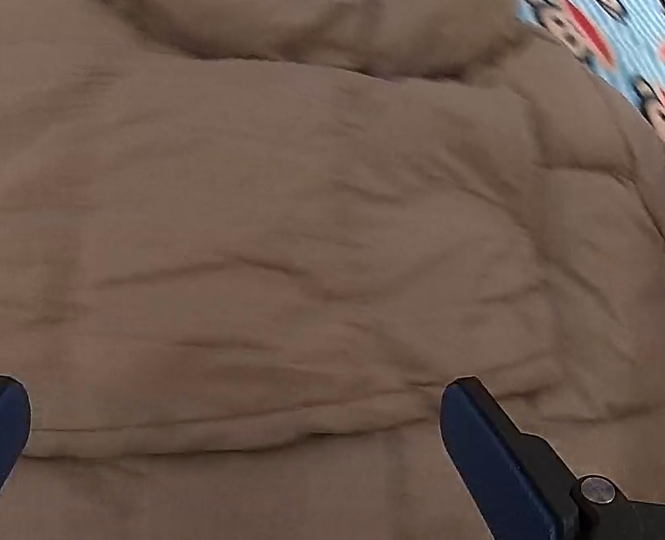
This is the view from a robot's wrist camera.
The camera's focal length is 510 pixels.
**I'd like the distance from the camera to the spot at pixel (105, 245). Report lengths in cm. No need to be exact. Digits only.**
16

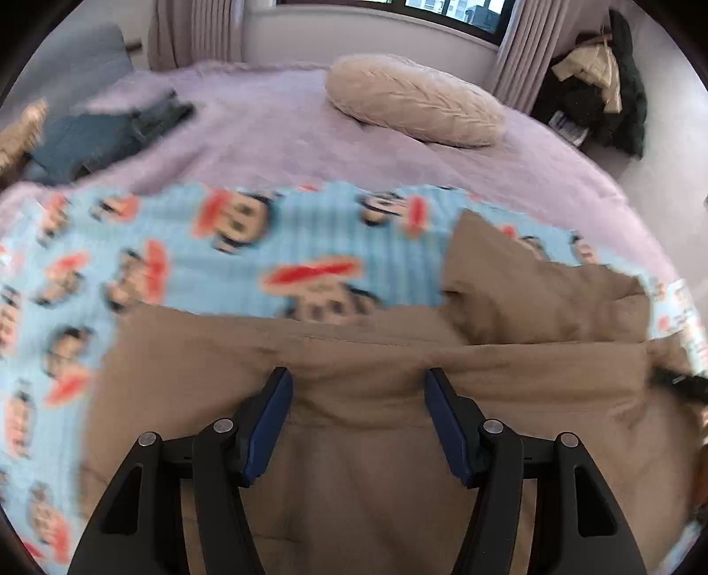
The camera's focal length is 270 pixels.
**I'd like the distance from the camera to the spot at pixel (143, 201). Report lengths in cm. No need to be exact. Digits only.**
20

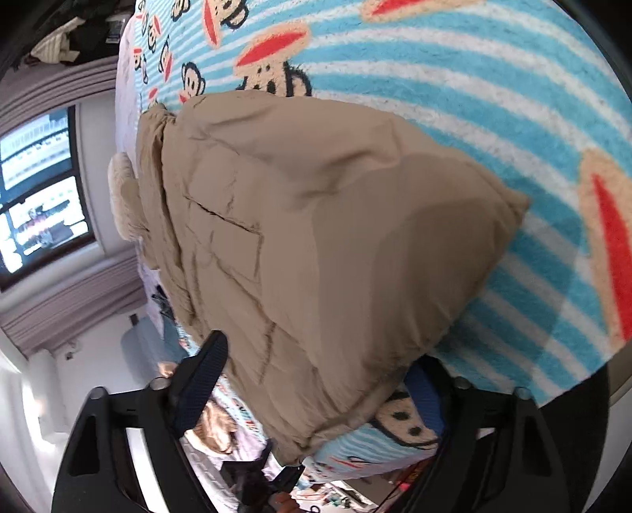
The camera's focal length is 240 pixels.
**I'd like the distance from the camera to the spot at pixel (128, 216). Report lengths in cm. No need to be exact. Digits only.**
66

